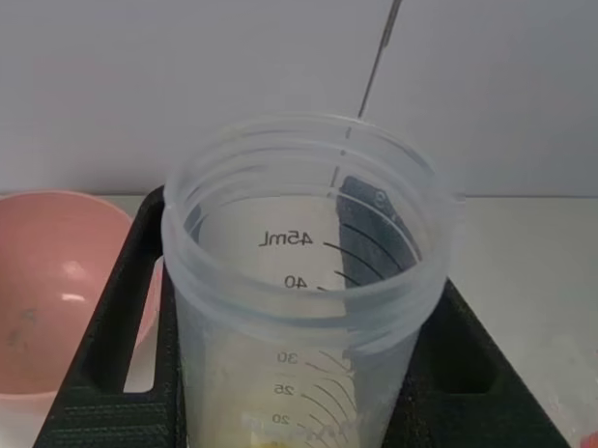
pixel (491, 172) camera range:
55.7 centimetres
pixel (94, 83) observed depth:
41.2 centimetres
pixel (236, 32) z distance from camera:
40.2 centimetres
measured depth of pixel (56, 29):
37.6 centimetres
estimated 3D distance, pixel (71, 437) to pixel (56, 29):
36.3 centimetres
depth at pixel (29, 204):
40.0 centimetres
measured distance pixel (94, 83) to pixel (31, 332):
17.6 centimetres
